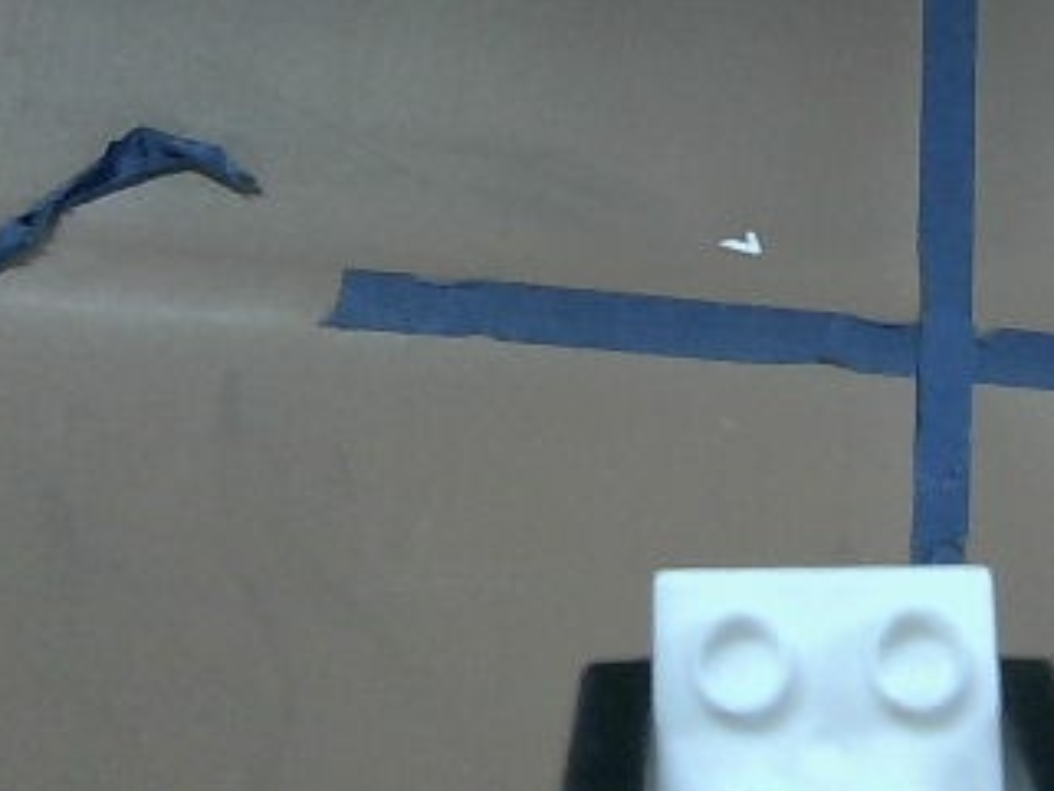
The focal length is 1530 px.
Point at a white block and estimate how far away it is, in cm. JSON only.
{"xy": [825, 772], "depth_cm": 14.1}
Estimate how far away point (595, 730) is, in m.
0.142
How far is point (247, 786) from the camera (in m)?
0.237
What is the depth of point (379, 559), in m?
0.246
